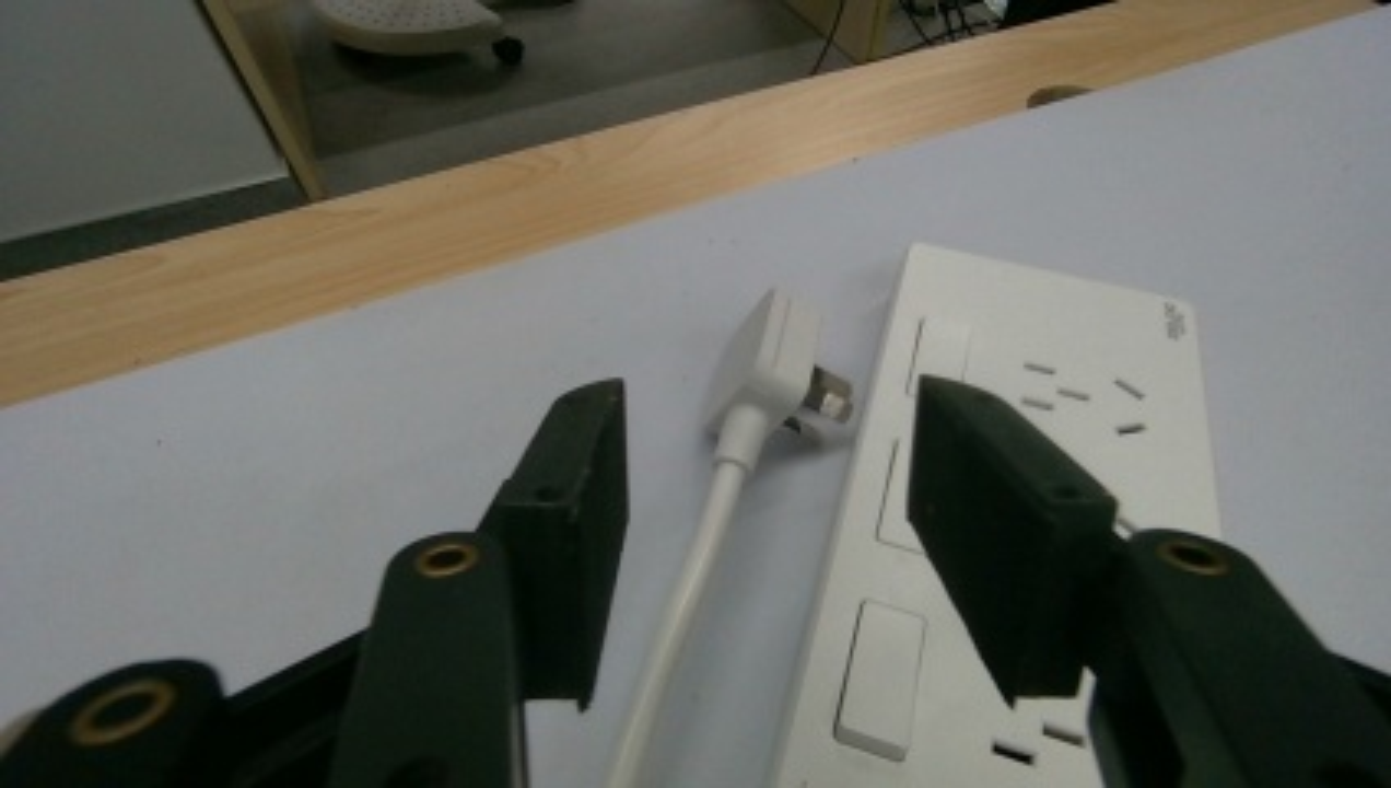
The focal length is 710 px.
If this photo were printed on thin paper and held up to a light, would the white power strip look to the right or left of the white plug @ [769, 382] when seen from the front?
right
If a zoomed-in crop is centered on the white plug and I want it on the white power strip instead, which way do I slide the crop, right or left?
right
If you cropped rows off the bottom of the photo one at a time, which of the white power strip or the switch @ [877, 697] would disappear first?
the switch
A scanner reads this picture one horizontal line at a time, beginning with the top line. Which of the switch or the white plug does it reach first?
the white plug
